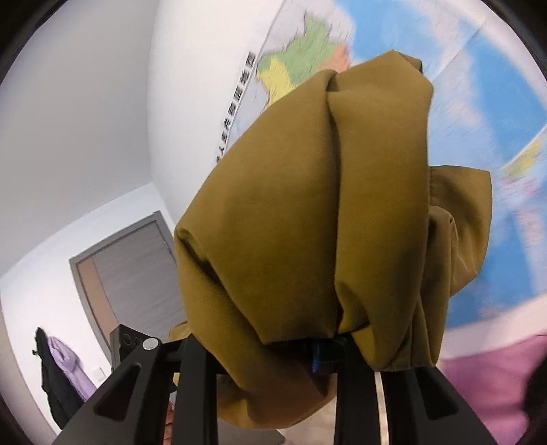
The distance between the lens and the surface at <232, 370> is 0.072 m.
Checking the surface at <159, 288> against the surface at <299, 196>, the one with less depth is the surface at <299, 196>.
The distance from the camera to the surface at <280, 212> comes out to 0.066 m.
Measured point to point, the surface at <299, 196> and the surface at <232, 370> are 0.072 m apart.
Straight-line distance, the surface at <230, 264> to the surface at <251, 352>: 0.037 m.
